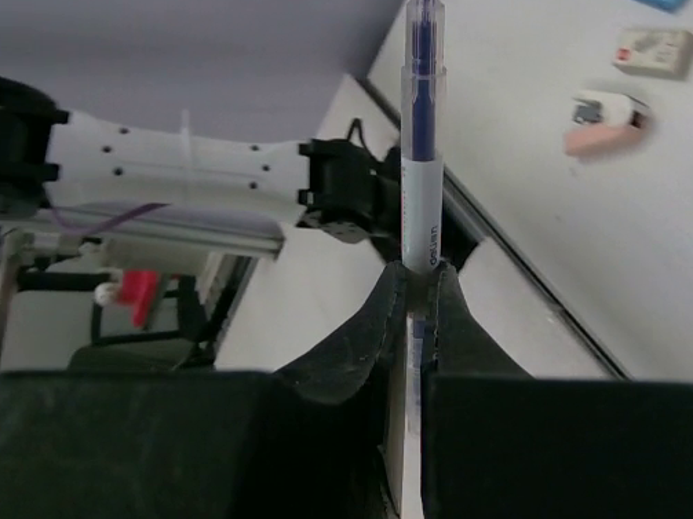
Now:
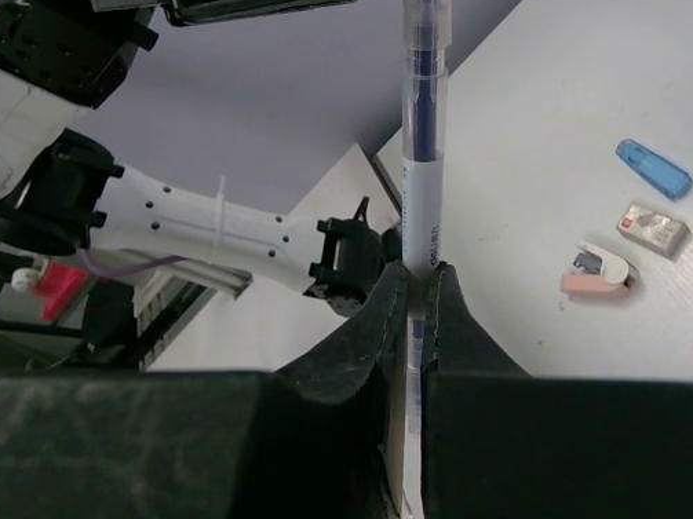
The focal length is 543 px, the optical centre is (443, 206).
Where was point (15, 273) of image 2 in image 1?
[97, 289]
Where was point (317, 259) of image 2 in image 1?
[304, 185]
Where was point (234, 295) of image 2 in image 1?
[274, 258]
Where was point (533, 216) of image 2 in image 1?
[527, 85]
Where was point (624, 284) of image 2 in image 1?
[632, 123]
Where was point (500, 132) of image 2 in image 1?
[477, 8]
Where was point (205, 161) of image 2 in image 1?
[200, 131]
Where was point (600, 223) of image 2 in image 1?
[594, 65]
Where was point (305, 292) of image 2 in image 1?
[297, 223]
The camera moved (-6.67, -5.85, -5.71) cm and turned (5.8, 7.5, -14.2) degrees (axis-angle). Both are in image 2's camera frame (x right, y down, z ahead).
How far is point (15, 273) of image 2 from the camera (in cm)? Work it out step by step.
Match in image 1: (97, 289)
Lens distortion: small
Corrected for the turn = (97, 289) rotated by (-5.8, -7.5, 14.2) degrees = (-37, 249)
Shift in x = -37 - 15 = -52 px
Pixels from centre = -37 - 443 = -480 px
Depth = (focal length * move right - pixels from centre * move ahead) / shift = (543 * (-6.67) - (-480) * (-5.71)) / (-52) = (-3621.81 - 2740.8) / (-52) = -6362.61 / (-52) = 122.4 cm
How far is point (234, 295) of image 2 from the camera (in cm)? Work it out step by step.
Match in image 1: (274, 258)
Lens distortion: small
Corrected for the turn = (274, 258) rotated by (-5.8, -7.5, 14.2) degrees = (175, 263)
Shift in x = 175 - 234 = -59 px
Pixels from centre = 175 - 443 = -268 px
Depth = (focal length * move right - pixels from centre * move ahead) / shift = (543 * (-6.67) - (-268) * (-5.71)) / (-59) = (-3621.81 - 1530.28) / (-59) = -5152.09 / (-59) = 87.3 cm
